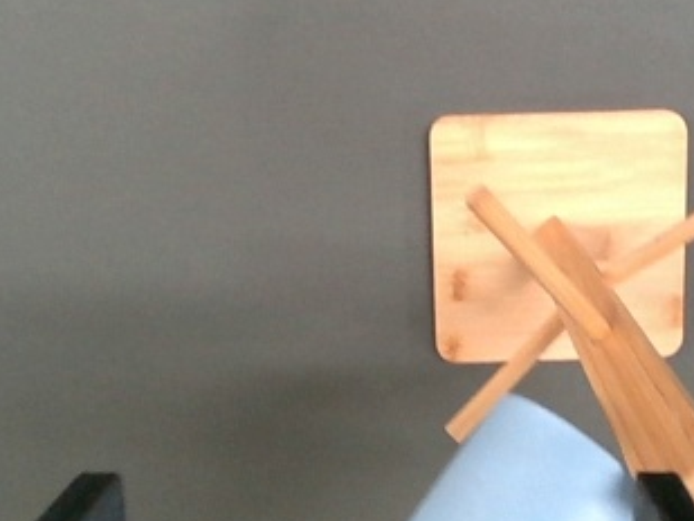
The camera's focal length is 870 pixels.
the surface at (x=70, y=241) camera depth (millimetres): 587
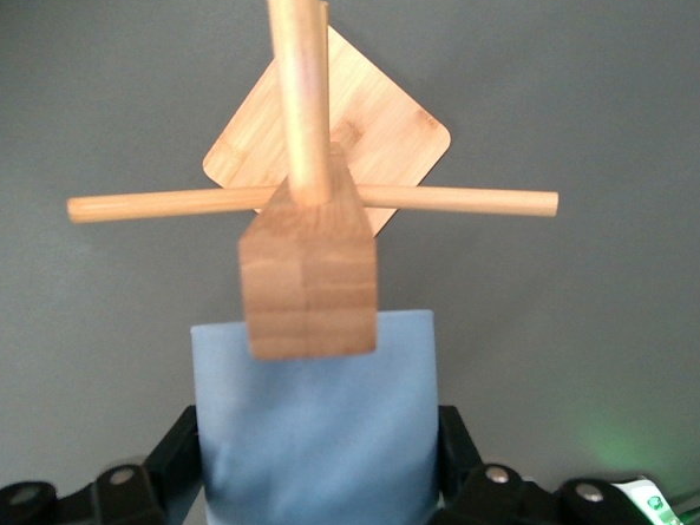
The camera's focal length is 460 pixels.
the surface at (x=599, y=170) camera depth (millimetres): 429
